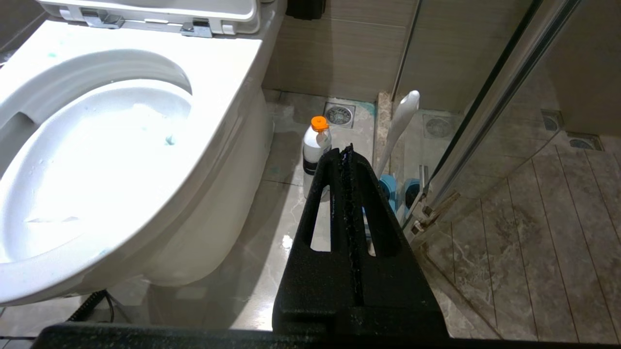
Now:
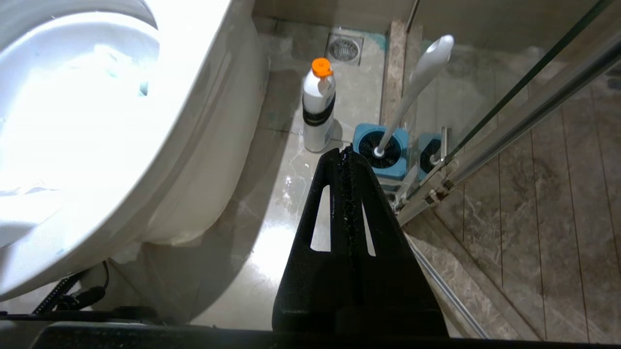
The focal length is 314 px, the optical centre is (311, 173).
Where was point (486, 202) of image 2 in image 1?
[473, 245]
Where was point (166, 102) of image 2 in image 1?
[196, 141]
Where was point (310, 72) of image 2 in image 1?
[309, 128]
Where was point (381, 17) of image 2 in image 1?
[370, 89]
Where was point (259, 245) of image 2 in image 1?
[261, 287]
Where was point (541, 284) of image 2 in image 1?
[535, 325]
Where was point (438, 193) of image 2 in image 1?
[422, 223]
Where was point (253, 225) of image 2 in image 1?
[256, 267]
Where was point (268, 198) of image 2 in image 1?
[270, 243]
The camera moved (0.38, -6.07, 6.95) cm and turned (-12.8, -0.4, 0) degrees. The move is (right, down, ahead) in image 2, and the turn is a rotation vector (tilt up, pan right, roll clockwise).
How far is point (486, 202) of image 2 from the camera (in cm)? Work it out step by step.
In image 1: (473, 245)
Lens distortion: small
Without the rotation = (473, 245) rotated by (12.8, 0.4, 0) degrees = (472, 174)
Shift in y = 174 - 202 = -28 px
Pixels from centre = 174 - 173 = 1 px
Depth = (focal length × move down - pixels from centre × move ahead) / shift = (314 × (-6.07) - 1 × 6.95) / (-28) = (-1905.98 - 6.95) / (-28) = -1912.93 / (-28) = 68.3 cm
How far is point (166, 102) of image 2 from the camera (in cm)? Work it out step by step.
In image 1: (196, 141)
Lens distortion: small
Without the rotation = (196, 141) rotated by (12.8, 0.4, 0) degrees = (193, 67)
Shift in y = 67 - 102 = -35 px
Pixels from centre = 67 - 173 = -106 px
Depth = (focal length × move down - pixels from centre × move ahead) / shift = (314 × (-6.07) - (-106) × 6.95) / (-35) = (-1905.98 - (-736.7)) / (-35) = -1169.28 / (-35) = 33.4 cm
